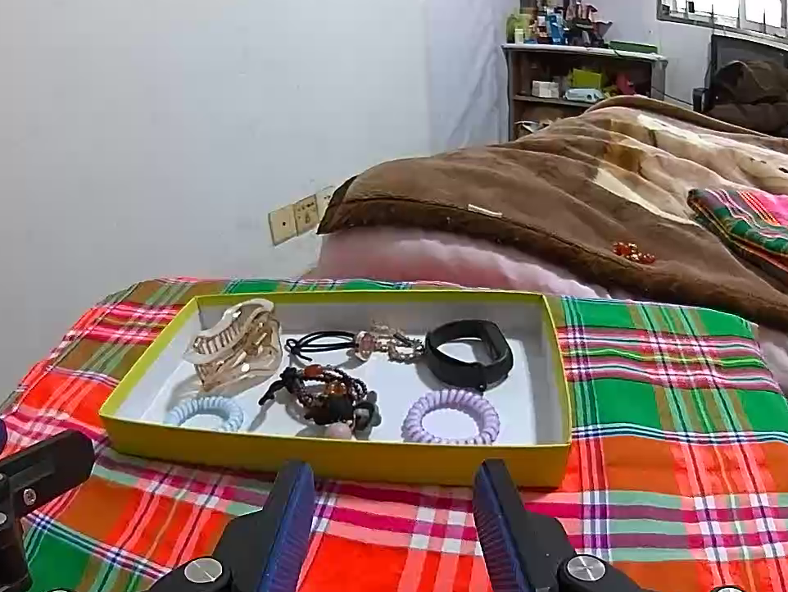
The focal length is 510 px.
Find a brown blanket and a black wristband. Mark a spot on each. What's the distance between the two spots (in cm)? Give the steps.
Brown blanket: pixel (609, 175), depth: about 68.2 cm
Black wristband: pixel (455, 371), depth: about 31.1 cm
Difference in the image plane: about 40.1 cm
Depth difference = 68.2 - 31.1 = 37.1 cm
Total distance = sqrt(difference in the image plane^2 + depth difference^2) = sqrt(40.1^2 + 37.1^2) = 54.6 cm
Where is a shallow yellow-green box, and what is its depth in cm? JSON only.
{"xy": [532, 402], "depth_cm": 30.1}
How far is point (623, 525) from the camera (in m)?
0.219
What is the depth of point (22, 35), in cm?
59.9
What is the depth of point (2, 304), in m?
0.750
